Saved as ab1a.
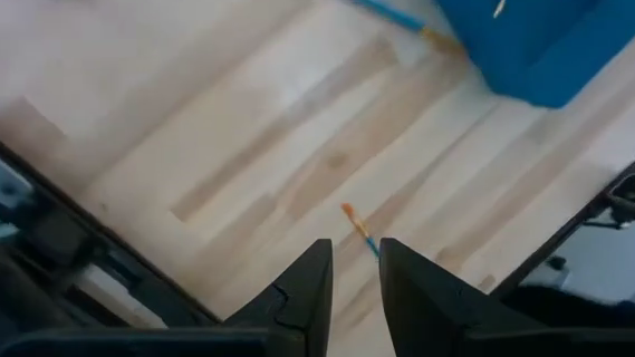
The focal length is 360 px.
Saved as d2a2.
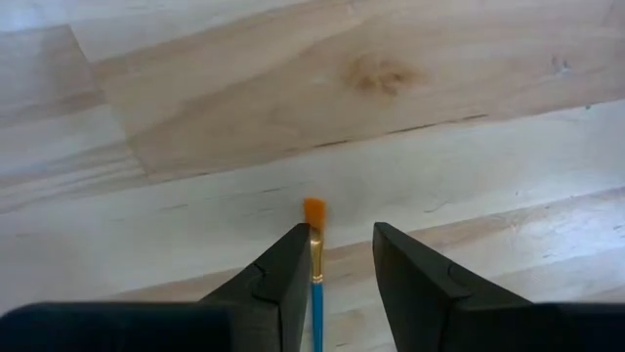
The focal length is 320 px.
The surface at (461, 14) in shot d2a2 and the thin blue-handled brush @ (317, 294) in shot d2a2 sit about 11.6 cm from each other.
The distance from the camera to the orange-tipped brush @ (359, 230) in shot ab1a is 36.0 cm.
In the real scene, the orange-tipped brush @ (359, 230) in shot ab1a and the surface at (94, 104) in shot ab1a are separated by 25.2 cm, point to point.
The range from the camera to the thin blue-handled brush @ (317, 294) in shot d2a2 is 13.9 cm.
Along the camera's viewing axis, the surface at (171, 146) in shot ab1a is 29.7 cm out.
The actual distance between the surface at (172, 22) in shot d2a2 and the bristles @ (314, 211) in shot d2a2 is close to 7.0 cm.
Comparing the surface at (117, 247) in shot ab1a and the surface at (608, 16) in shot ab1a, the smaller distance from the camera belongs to the surface at (117, 247) in shot ab1a.
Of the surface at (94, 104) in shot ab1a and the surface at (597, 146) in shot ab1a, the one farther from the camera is the surface at (597, 146) in shot ab1a.
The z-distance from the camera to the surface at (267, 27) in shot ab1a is 29.4 cm.
